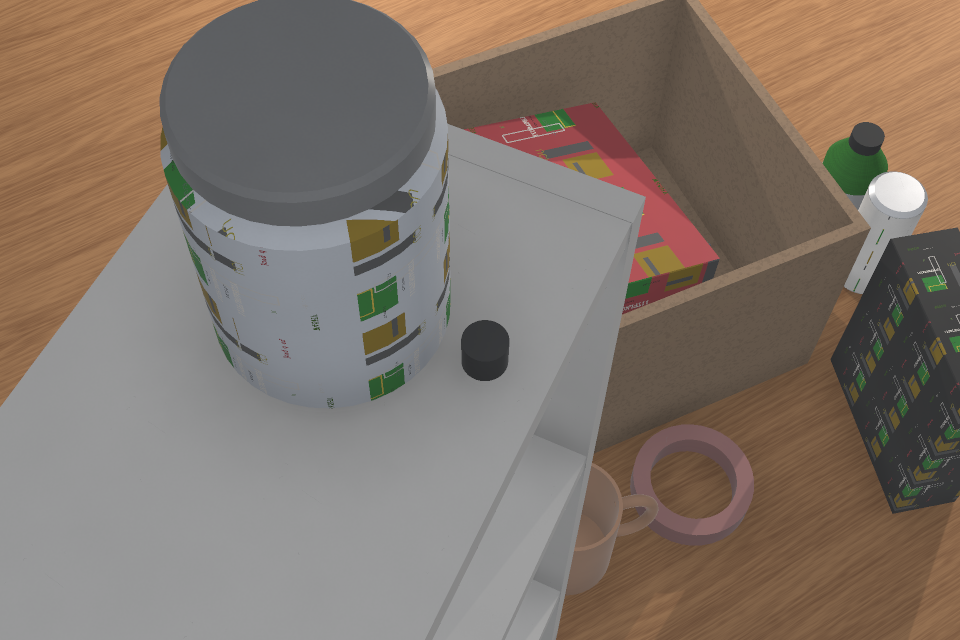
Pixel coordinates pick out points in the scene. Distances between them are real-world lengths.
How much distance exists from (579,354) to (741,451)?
579 mm

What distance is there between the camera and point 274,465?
438 mm

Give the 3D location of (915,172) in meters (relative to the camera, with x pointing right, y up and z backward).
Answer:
(0.455, 0.154, -1.327)

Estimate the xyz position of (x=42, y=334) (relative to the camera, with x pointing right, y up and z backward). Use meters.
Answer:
(-0.418, -0.014, -1.213)

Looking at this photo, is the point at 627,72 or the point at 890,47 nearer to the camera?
the point at 627,72

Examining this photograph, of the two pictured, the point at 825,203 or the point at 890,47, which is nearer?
the point at 825,203

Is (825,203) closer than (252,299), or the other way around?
(252,299)

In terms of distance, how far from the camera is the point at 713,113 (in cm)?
117.9

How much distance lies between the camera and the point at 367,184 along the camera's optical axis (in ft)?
1.150

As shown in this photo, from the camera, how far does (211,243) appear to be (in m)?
0.372

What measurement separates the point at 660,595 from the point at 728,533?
83 millimetres

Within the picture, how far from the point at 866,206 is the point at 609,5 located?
0.438 m

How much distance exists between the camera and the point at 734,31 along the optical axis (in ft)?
4.691

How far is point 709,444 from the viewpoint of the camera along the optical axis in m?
1.134

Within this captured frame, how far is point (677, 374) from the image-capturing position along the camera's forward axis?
1.089 metres

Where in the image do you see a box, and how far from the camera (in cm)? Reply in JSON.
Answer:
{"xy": [908, 369], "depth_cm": 104.5}

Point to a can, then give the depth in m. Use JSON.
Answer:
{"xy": [887, 219], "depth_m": 1.141}

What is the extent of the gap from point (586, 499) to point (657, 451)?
0.280 ft

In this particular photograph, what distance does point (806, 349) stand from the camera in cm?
117.5
